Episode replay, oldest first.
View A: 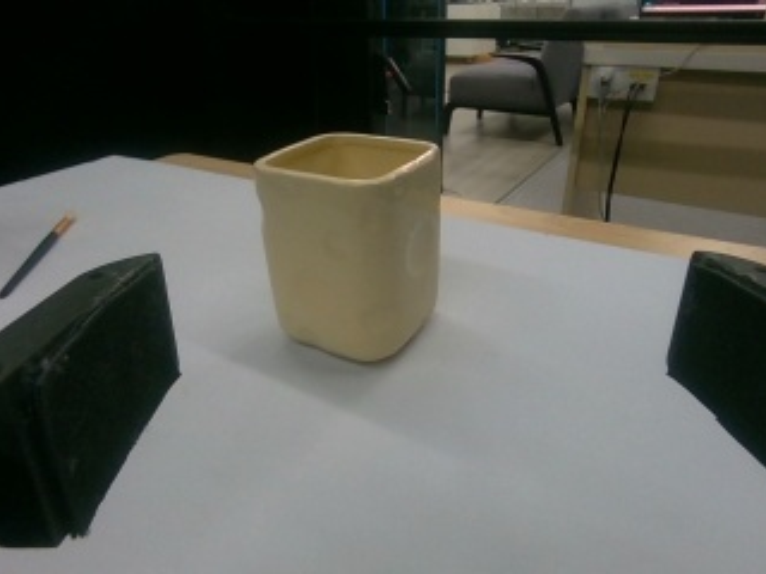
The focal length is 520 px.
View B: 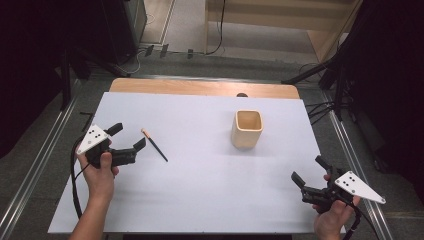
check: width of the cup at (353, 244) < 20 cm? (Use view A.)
Yes

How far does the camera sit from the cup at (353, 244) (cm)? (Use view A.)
25.7

